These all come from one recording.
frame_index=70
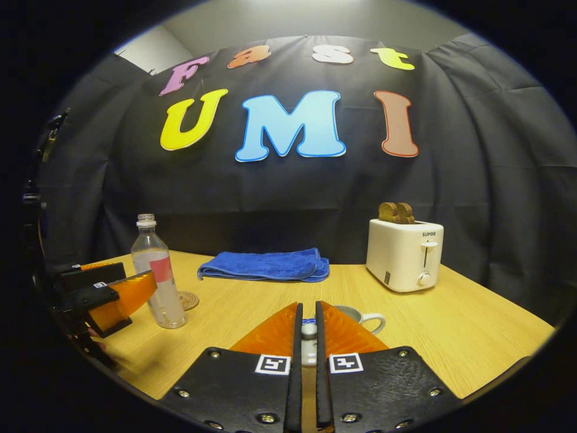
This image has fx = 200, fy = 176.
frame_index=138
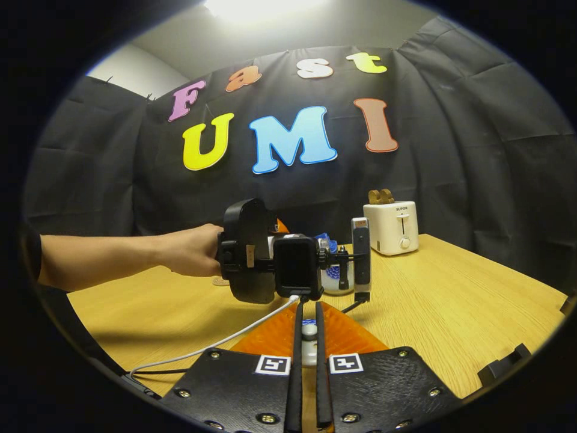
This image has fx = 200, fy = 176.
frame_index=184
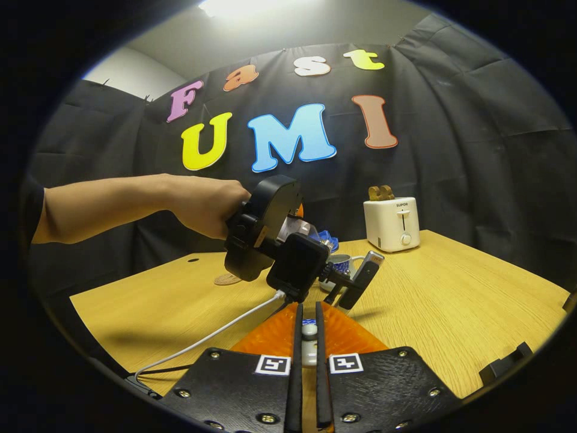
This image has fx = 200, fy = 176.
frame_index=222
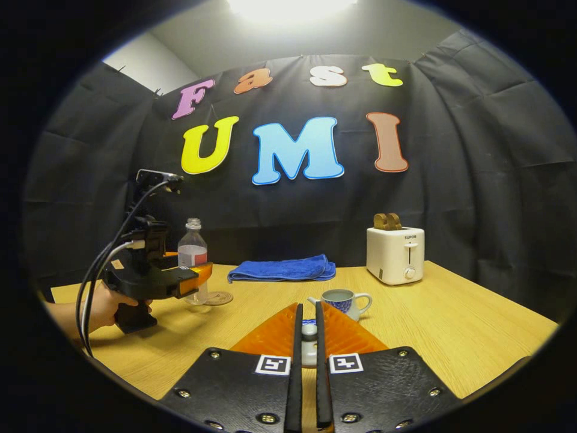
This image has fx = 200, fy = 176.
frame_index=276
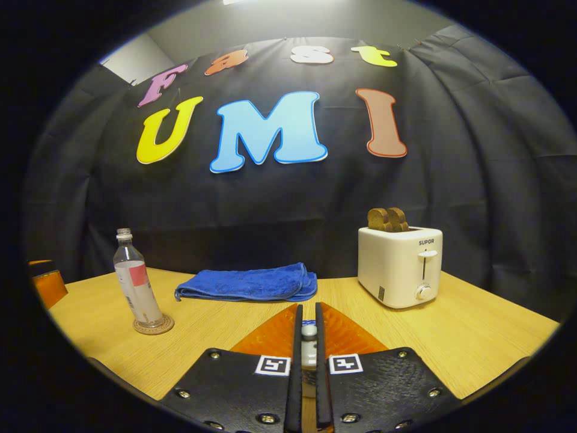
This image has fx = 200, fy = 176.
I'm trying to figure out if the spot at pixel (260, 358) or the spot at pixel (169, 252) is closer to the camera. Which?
The spot at pixel (260, 358)
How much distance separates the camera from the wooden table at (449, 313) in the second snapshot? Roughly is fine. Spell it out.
Six inches
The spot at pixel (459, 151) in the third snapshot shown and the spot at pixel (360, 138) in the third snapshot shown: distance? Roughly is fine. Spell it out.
Nineteen inches
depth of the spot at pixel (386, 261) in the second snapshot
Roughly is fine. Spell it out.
Eighteen inches
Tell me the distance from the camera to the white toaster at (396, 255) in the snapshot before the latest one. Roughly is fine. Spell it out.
Sixteen inches
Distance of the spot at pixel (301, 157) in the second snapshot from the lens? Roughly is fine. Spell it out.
Twenty-nine inches
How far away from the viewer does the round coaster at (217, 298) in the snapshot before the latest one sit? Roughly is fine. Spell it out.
Sixteen inches
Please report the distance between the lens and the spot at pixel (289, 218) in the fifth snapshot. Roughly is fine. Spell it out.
Twenty-one inches
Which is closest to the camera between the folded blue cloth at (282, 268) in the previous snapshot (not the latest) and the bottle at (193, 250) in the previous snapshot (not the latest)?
The bottle
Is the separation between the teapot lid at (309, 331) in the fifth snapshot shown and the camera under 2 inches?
Nope
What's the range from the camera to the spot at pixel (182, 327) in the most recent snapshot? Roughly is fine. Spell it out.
Ten inches
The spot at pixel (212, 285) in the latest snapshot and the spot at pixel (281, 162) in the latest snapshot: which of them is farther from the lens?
The spot at pixel (281, 162) in the latest snapshot
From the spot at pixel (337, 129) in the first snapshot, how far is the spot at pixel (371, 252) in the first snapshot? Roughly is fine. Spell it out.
Eighteen inches
